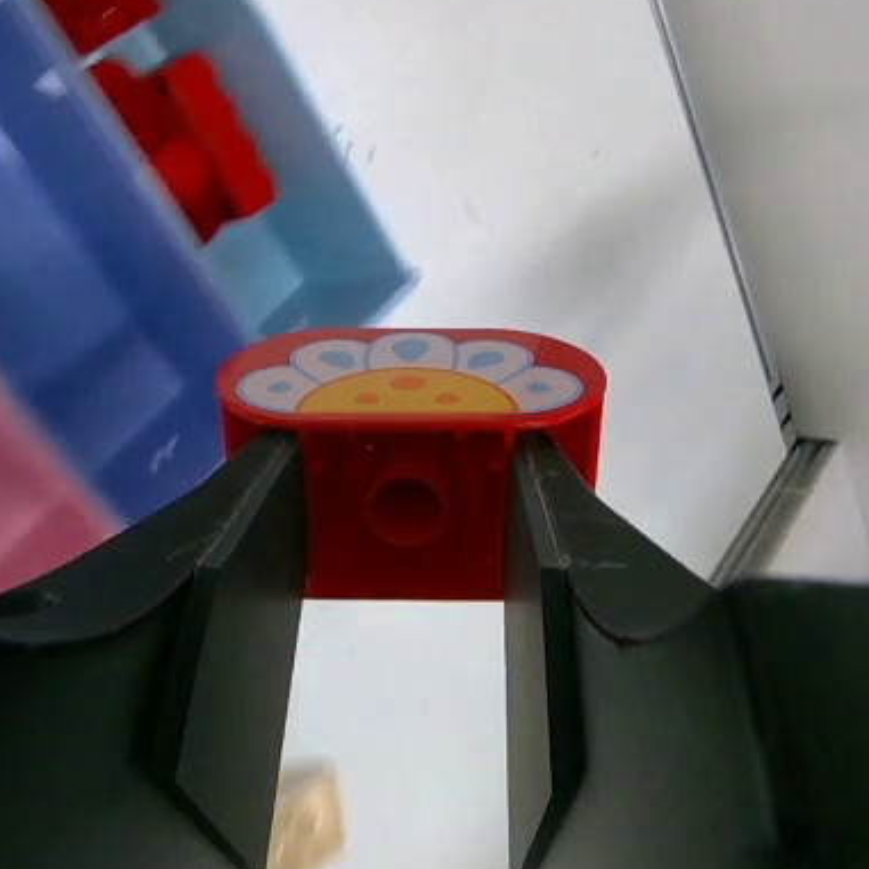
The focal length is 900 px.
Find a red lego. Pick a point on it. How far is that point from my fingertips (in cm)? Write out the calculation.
Where the fingertips would meet: pixel (394, 441), depth ≈ 14.9 cm
Red lego: pixel (409, 418), depth ≈ 13.0 cm
Forward = object depth - fingertip depth = 13.0 - 14.9 = -1.9 cm
Right of the fingertips ≈ 0.3 cm
Down from the fingertips ≈ -0.5 cm
Total distance = sqrt(forward^2 + right^2 + down^2) = sqrt((-1.9)^2 + 0.3^2 + (-0.5)^2) = 2.0 cm
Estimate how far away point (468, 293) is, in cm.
48.3
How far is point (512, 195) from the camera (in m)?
0.507
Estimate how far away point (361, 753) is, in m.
0.431
